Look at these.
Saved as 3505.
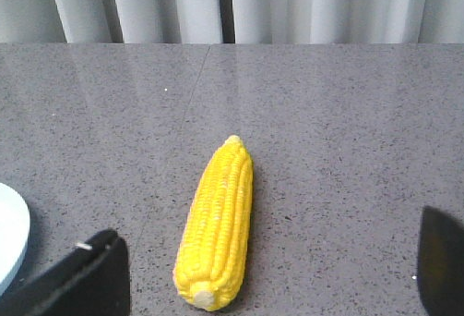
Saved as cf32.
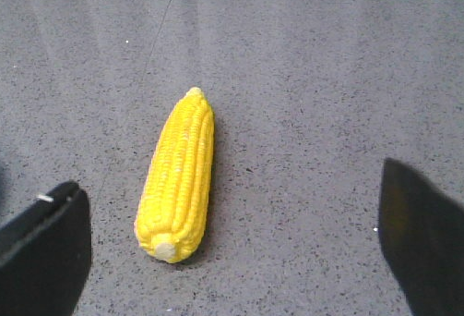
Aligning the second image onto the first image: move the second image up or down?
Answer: Down
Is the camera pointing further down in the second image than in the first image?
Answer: Yes
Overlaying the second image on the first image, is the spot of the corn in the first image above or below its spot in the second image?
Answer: Below
